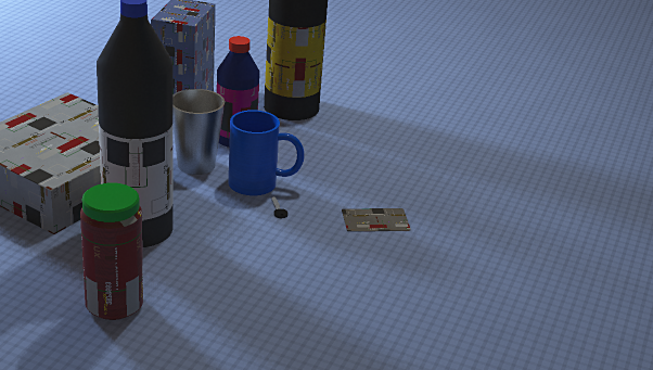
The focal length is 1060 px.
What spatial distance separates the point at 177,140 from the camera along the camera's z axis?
145.7cm

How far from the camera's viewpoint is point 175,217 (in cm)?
138.3

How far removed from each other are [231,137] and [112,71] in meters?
0.253

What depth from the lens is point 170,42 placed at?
5.036 feet

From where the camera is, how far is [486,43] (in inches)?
76.93

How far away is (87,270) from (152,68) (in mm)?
239

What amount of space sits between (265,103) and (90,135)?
0.329 meters

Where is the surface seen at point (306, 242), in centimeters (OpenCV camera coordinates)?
(-2.6, 7.4, 135.7)

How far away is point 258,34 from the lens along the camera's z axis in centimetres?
191.2

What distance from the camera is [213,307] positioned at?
122.9cm

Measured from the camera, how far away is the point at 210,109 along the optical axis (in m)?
1.484

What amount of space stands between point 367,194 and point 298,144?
0.405 ft

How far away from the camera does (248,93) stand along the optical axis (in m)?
1.511

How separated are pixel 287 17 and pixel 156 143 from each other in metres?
0.385

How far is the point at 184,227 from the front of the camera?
1366 millimetres

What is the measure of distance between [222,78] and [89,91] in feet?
0.924

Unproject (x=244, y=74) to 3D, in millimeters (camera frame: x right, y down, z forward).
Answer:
(-116, -157, 1496)

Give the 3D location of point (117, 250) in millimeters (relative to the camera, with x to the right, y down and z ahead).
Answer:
(-225, 70, 1142)
